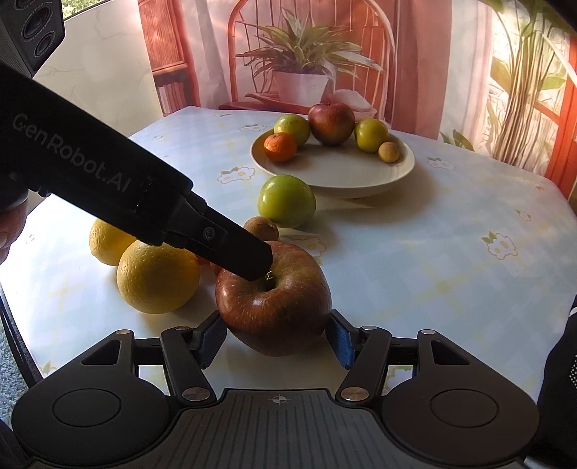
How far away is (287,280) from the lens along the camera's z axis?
0.12 meters

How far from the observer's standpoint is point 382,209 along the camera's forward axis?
0.821 feet

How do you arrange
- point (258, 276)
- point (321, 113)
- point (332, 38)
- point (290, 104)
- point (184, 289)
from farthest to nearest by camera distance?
point (290, 104) > point (332, 38) > point (321, 113) > point (184, 289) > point (258, 276)

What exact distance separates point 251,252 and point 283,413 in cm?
7.1

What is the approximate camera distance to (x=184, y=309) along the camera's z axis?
0.19 metres

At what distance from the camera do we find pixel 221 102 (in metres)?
0.68

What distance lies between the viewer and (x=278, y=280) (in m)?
0.12

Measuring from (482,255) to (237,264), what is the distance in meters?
0.22

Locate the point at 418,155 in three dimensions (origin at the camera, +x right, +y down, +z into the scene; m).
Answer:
(0.206, -0.139, 0.332)

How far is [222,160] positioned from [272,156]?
0.08 meters

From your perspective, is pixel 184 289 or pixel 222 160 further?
pixel 222 160

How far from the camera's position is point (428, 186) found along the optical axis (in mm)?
275

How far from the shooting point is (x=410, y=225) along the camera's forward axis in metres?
0.23

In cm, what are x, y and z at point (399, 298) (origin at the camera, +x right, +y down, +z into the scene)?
(8.9, 3.4, 17.8)

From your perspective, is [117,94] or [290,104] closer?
[290,104]

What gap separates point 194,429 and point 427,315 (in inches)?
6.80

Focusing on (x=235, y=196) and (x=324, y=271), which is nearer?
(x=324, y=271)

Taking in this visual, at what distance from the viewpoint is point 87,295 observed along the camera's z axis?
0.20 metres

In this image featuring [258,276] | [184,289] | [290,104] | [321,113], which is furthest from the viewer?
[290,104]

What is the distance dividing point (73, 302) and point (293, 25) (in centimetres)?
63.4

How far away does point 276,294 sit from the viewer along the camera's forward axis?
0.365 ft

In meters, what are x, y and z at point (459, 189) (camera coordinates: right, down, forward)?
(0.224, -0.075, 0.267)

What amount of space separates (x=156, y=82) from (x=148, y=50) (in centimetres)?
12.4
